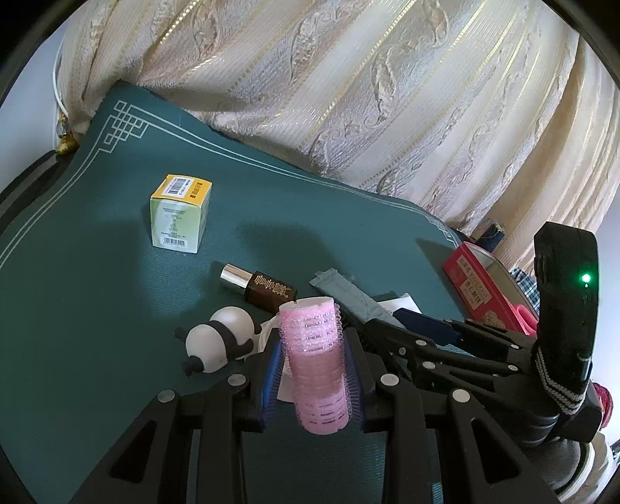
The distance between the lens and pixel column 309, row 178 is 407mm.
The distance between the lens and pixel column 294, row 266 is 231mm.
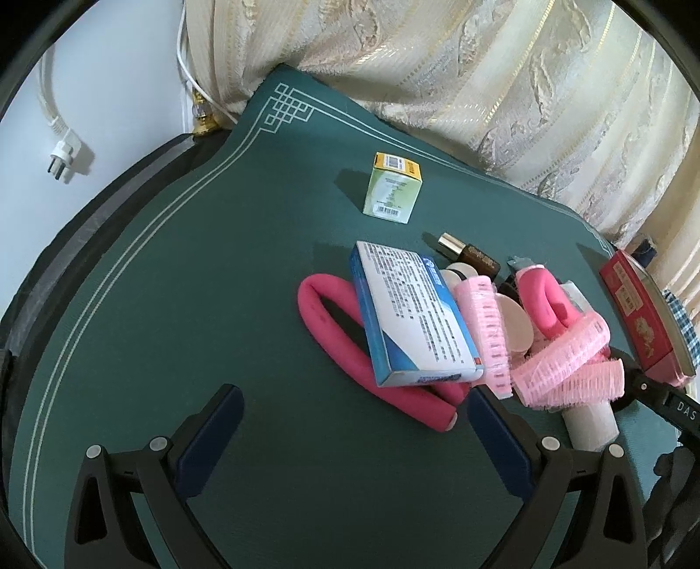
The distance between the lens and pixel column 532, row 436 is 65mm.
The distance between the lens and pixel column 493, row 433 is 81mm.
